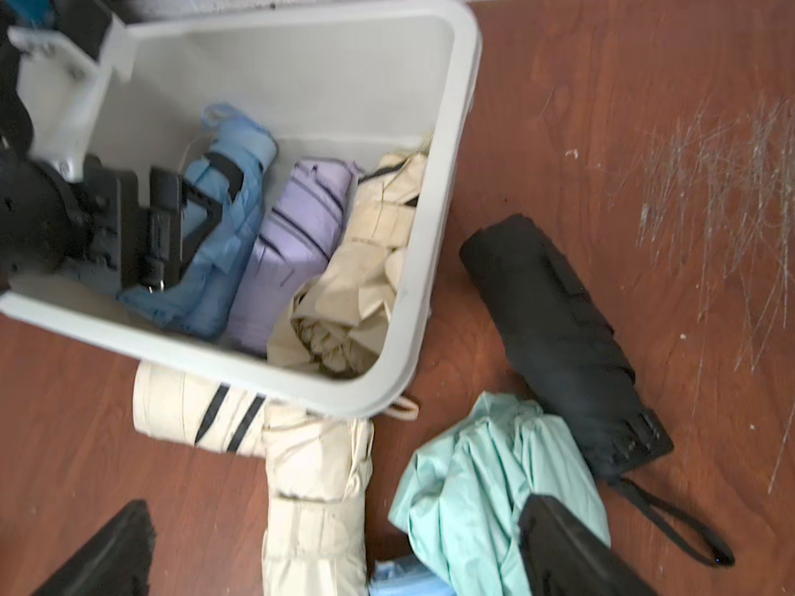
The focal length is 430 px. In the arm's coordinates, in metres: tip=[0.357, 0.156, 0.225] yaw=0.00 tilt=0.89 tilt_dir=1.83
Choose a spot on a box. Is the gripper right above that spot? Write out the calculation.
Box: at (470, 73)
Spot straight below the gripper: (430, 491)
Offset right in the image ≈ 0.043 m
Offset up in the image ≈ 0.184 m
Image right, in the arm's axes = (cos(yaw), sin(yaw)) = (cos(0.00), sin(0.00)) = (1.000, 0.000)
Image up, in the arm's axes = (-sin(yaw), cos(yaw)) = (0.000, 1.000)
Move = offset right · image right + offset up · image up = 0.043 · (1.000, 0.000) + 0.184 · (0.000, 1.000) = (0.043, 0.184) m
Goal = tip + move = (0.357, 0.156) + (0.043, 0.184) = (0.400, 0.340) m
Length of the move = √(0.043² + 0.184²) = 0.189 m
Lined up (within 0.02 m)? 0.189 ≥ 0.02, so no
